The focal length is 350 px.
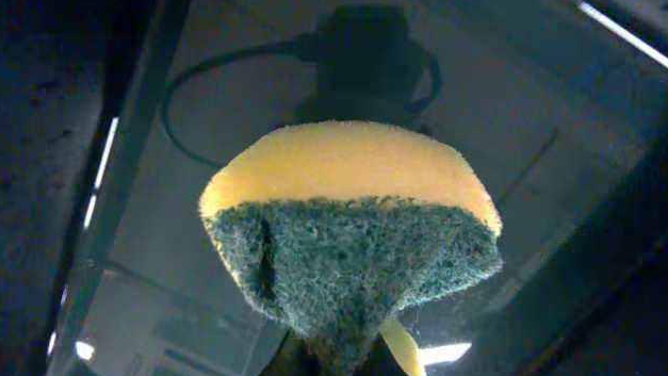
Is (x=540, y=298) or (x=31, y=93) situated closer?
(x=31, y=93)

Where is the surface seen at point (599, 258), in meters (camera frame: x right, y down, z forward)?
(0.092, 0.024, 0.117)

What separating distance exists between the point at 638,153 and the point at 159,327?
0.595 ft

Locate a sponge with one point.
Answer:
[352,236]

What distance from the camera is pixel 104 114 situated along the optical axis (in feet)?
0.344

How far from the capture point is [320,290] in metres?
0.064

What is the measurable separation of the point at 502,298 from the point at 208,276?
0.360 ft

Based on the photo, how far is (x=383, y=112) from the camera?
0.341 ft

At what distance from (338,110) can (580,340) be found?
12.0 centimetres

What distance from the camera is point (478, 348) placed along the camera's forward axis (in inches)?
5.31

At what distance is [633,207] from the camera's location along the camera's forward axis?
0.110 m

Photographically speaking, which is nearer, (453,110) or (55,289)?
(453,110)

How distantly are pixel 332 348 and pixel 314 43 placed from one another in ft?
0.259

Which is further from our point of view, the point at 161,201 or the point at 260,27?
the point at 161,201

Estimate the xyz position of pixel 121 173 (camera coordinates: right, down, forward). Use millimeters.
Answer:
(-72, -5, 117)

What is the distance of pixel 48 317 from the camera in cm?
13.3

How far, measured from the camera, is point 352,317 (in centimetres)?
6.4

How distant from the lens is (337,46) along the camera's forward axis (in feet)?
0.321
